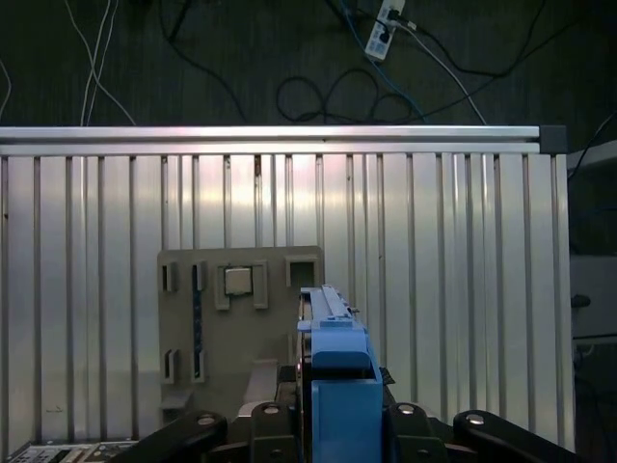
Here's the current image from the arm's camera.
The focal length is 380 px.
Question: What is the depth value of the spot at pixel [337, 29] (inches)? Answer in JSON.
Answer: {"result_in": 53.3}

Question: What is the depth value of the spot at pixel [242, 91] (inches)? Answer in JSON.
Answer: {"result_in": 52.5}

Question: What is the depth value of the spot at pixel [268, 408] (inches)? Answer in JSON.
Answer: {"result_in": 4.5}

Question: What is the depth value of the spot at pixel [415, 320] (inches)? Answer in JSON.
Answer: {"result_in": 19.7}

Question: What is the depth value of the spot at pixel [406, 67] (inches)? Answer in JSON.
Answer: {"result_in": 53.9}

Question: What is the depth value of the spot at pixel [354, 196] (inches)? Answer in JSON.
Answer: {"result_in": 19.7}

